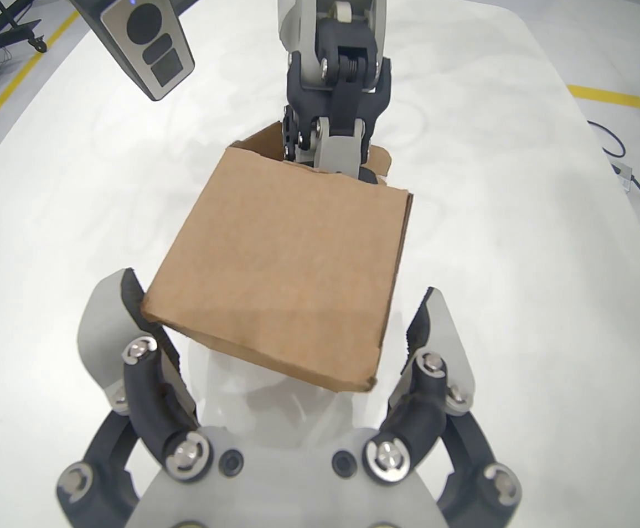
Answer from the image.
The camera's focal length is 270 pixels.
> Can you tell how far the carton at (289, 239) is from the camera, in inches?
It's about 3.9 inches away.
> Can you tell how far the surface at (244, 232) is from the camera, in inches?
It's about 3.8 inches away.
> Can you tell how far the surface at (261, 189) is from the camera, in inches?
It's about 4.2 inches away.
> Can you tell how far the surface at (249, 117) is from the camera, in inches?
It's about 9.6 inches away.
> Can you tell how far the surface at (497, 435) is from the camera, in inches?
It's about 5.7 inches away.
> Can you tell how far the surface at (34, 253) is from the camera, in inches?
It's about 6.7 inches away.
